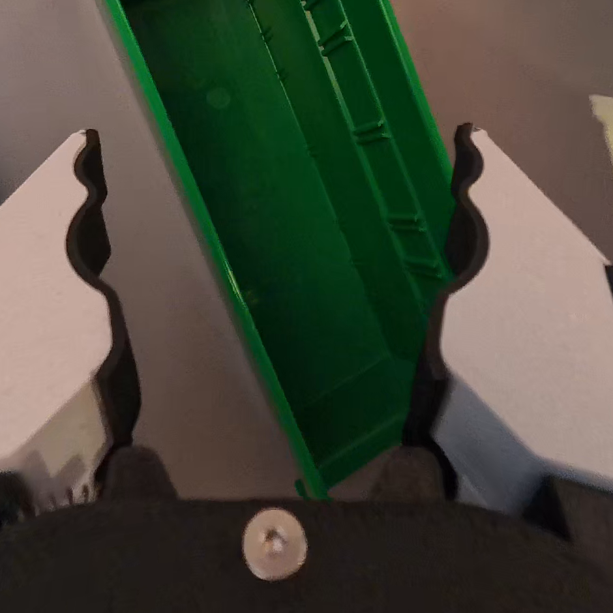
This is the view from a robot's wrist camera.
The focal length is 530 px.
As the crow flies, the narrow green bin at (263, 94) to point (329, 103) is 4.7 centimetres.
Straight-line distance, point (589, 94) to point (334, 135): 22.6 centimetres.
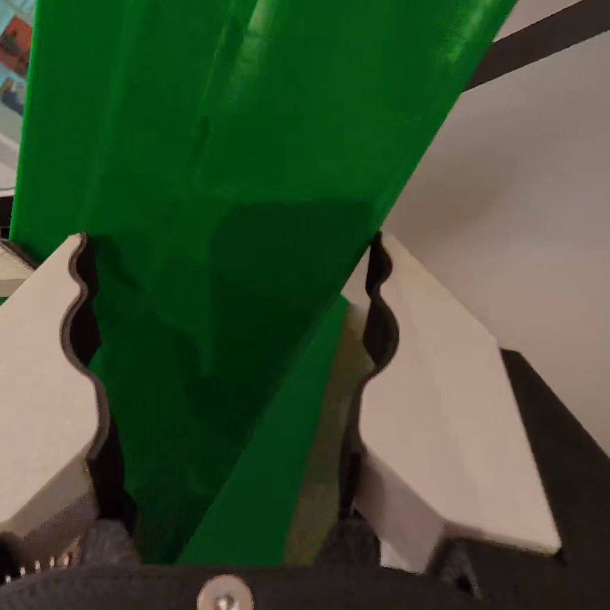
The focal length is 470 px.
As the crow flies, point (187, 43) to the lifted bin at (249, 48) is 1.6 centimetres.
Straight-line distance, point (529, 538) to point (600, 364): 25.9 centimetres.
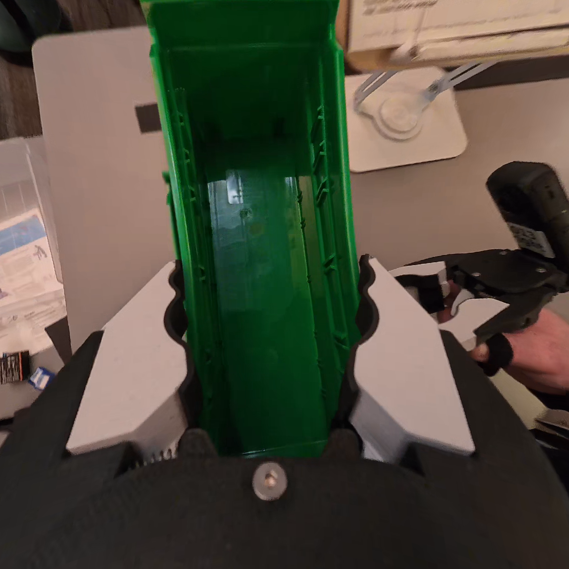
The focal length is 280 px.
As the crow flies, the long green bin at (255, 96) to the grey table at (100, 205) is 32.9 centimetres.
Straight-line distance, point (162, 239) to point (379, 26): 36.1 centimetres.
